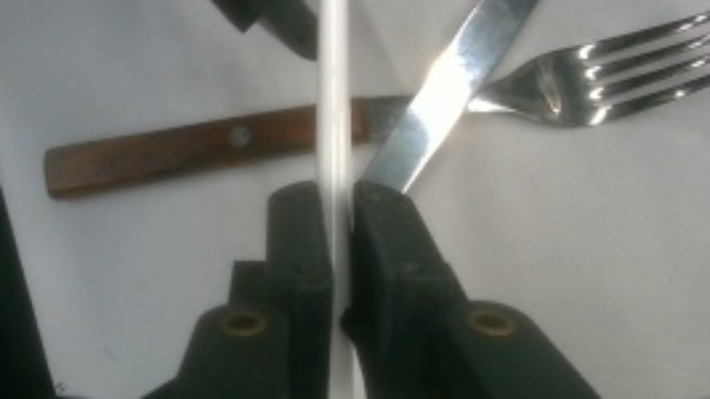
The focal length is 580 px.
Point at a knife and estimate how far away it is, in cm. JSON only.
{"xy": [461, 67], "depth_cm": 16.8}
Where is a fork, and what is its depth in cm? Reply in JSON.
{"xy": [591, 83], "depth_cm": 16.6}
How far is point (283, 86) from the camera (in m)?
0.18
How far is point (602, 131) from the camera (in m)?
0.17
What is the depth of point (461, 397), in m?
0.06
